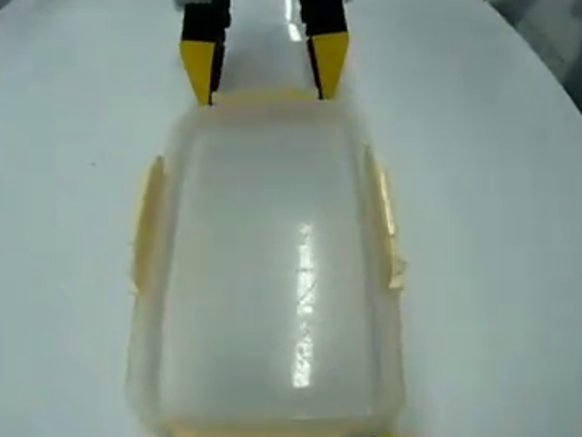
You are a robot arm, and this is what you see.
- Depth reading at the spot at pixel (266, 66)? Use metres.
= 0.237
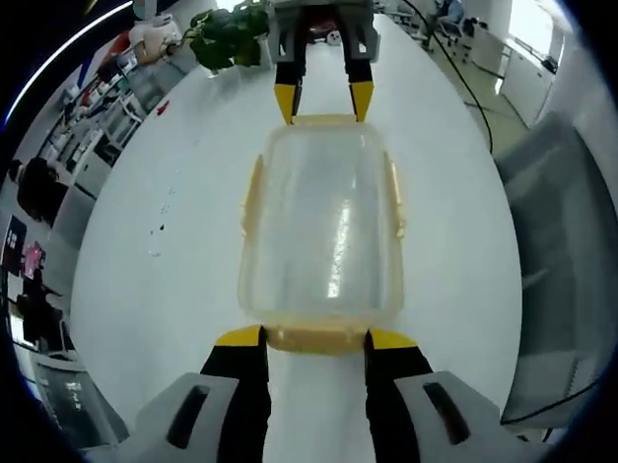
- Depth reading at the white table at (172, 239)? Use metres.
= 0.302
